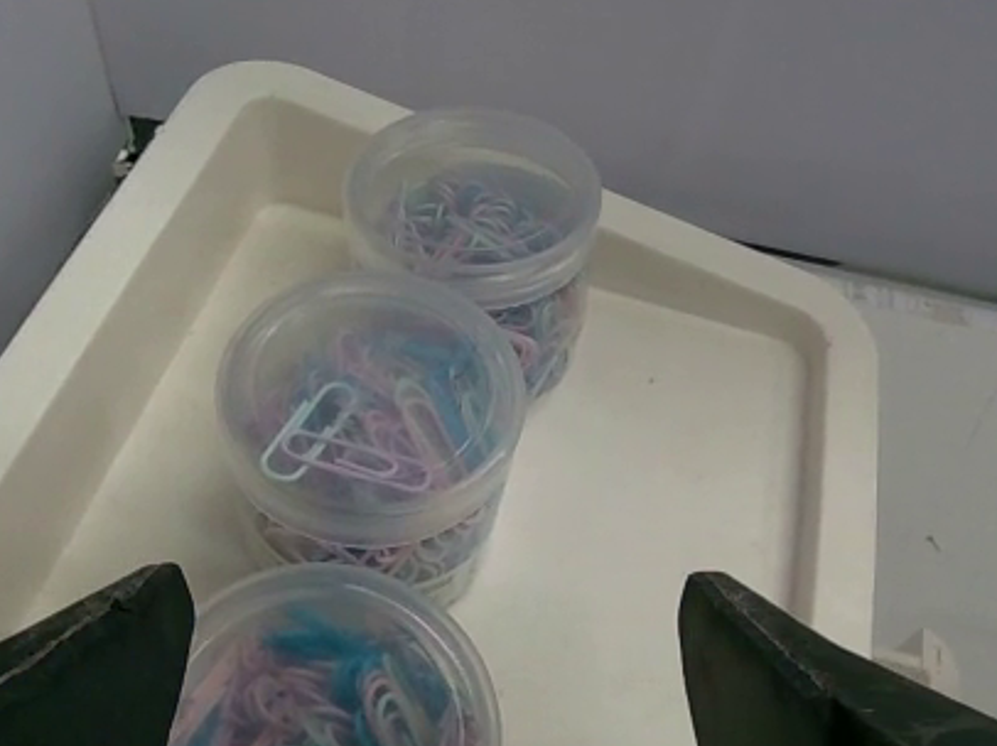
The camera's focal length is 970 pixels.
Distance from the fingertips to the tray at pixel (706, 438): 12.5 centimeters.
